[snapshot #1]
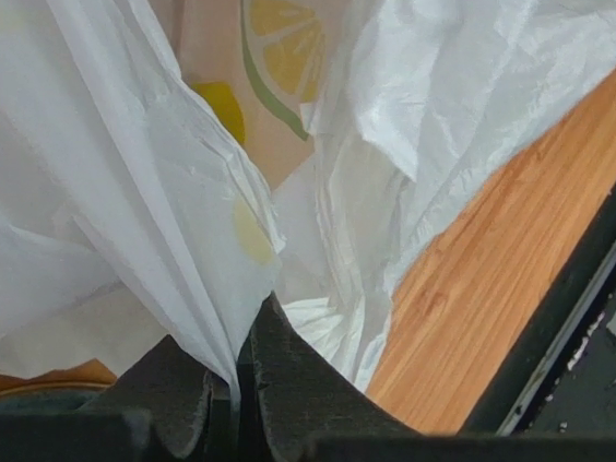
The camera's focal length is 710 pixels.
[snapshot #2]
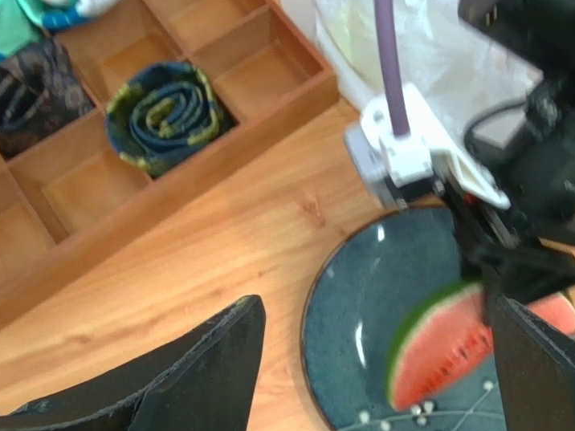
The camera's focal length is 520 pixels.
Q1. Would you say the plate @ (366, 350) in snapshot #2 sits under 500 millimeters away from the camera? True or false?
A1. true

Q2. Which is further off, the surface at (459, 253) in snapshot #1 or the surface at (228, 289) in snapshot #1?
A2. the surface at (459, 253) in snapshot #1

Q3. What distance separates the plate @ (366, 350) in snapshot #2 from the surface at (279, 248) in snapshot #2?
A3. 113 millimeters

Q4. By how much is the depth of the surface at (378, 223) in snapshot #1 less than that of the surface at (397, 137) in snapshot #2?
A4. 88 millimeters

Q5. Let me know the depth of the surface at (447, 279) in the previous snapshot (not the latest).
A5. 400 millimeters

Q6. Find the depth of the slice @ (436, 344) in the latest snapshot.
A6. 339 millimeters

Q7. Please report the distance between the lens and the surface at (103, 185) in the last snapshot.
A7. 485 millimeters

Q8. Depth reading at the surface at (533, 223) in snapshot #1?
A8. 421 millimeters

